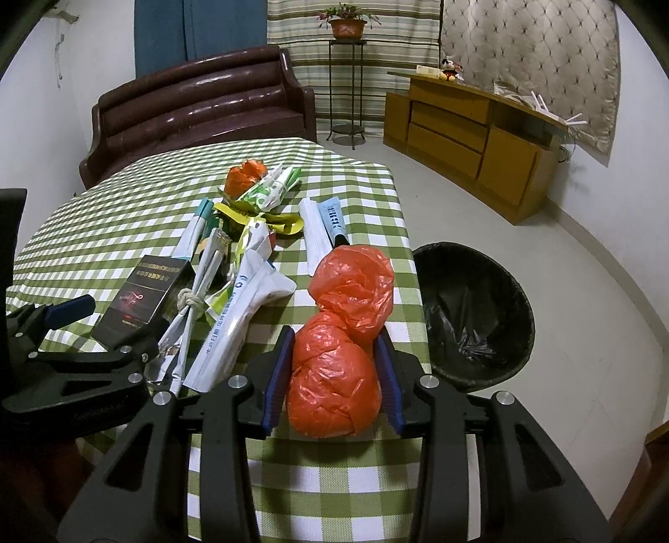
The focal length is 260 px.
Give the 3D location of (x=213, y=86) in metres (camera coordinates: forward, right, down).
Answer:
(1.548, -1.010, -1.516)

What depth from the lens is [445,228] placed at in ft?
3.853

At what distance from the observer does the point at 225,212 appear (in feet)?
0.661

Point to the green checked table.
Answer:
(343, 493)

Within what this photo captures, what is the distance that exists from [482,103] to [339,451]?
1.560 metres

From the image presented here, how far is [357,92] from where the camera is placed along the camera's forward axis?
1.801 metres

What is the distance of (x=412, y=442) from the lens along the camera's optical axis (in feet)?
0.331

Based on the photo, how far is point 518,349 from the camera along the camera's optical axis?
0.882 ft

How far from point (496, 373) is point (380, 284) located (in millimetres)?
263

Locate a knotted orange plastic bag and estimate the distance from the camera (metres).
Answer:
(338,367), 0.090 metres

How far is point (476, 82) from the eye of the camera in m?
1.347

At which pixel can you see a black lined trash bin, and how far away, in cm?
(481,317), 36.4 cm

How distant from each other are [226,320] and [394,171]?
168.4 cm

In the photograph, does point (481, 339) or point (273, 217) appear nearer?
point (273, 217)

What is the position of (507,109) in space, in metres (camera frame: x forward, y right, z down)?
(1.013, 0.978, -0.915)

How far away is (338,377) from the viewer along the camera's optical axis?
3.45 inches

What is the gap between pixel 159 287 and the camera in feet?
0.486

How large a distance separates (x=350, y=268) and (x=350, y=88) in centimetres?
223.3

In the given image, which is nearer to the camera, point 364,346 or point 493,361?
point 364,346

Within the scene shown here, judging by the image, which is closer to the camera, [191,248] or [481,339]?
[191,248]
